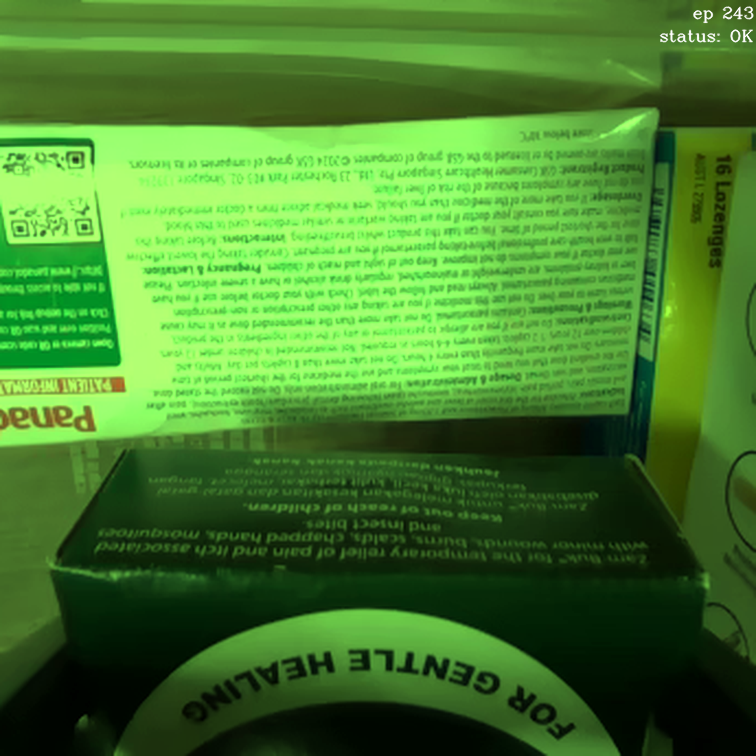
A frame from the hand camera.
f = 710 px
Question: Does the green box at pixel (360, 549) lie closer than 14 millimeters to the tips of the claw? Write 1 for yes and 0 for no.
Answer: 0

